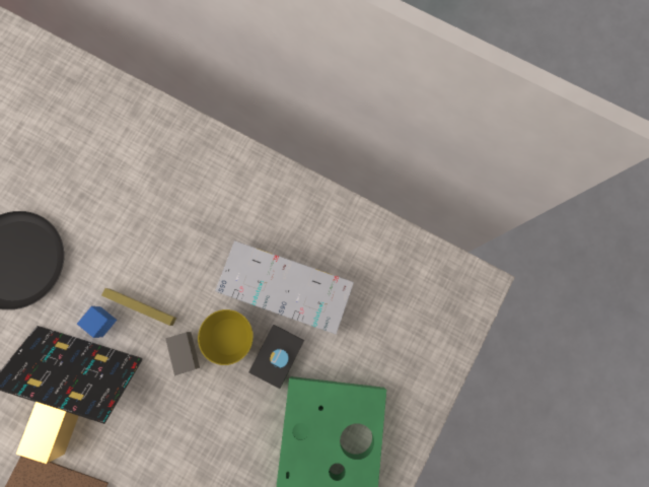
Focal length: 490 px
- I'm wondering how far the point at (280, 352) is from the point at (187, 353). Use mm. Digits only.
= 138
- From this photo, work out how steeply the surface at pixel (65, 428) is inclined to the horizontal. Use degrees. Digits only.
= 90
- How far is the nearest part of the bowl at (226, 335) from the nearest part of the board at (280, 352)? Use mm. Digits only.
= 15
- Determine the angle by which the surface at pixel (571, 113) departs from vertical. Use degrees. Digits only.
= 0
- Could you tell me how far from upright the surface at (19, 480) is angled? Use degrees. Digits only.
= 78
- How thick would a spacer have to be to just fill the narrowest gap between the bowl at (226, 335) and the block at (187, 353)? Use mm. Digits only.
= 16
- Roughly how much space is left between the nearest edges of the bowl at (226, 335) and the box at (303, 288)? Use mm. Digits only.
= 17
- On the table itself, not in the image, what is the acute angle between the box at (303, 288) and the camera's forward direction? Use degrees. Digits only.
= 71
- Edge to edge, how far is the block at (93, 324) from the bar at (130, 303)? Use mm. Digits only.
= 17
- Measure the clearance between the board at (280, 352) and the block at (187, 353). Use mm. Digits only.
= 77
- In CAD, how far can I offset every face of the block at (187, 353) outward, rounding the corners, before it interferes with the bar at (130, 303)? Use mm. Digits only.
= 17
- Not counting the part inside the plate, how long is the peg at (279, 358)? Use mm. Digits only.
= 6
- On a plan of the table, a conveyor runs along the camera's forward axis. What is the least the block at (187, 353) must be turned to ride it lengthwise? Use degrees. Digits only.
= 17
